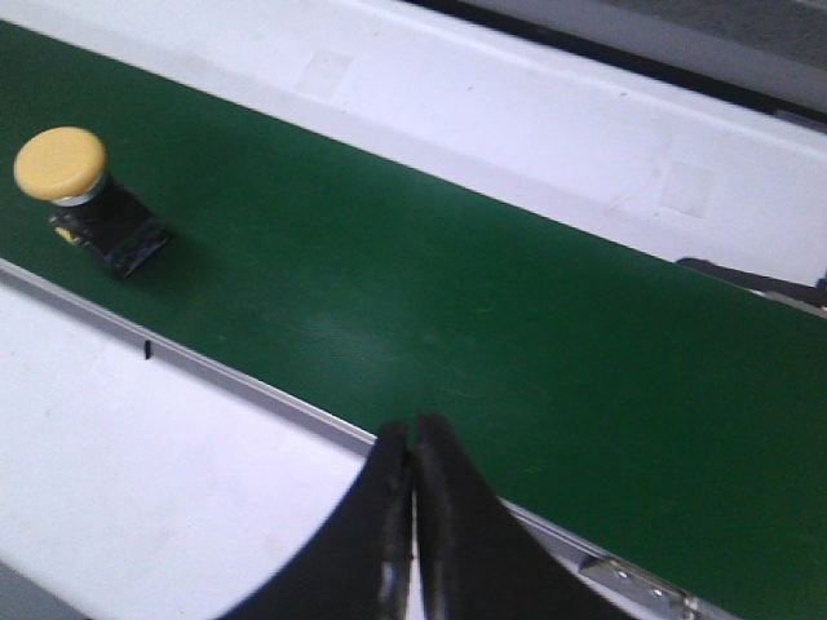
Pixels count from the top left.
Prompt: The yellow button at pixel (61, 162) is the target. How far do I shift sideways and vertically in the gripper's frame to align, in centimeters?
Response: left by 15.7 cm; up by 2.7 cm

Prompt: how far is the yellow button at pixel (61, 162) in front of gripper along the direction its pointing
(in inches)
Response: around 7.3 in

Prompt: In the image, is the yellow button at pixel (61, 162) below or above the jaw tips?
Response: above

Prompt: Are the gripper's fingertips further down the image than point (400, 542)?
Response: no

